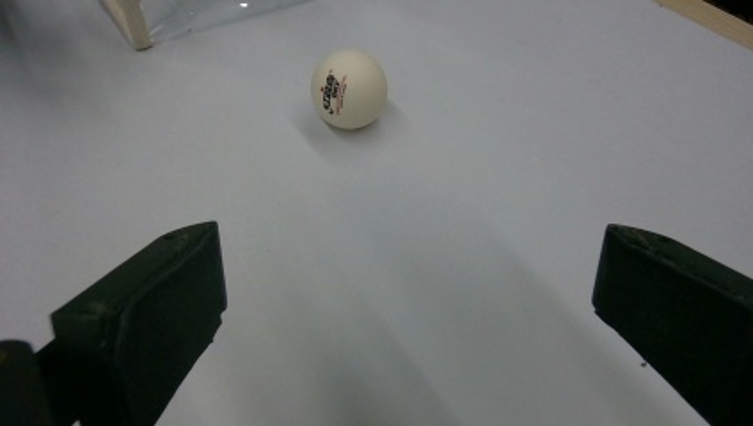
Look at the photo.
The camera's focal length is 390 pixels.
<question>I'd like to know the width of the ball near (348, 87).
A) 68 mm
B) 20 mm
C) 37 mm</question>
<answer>C) 37 mm</answer>
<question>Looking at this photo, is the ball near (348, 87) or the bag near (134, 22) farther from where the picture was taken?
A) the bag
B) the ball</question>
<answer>A) the bag</answer>
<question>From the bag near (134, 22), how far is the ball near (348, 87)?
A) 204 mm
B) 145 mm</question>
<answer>B) 145 mm</answer>
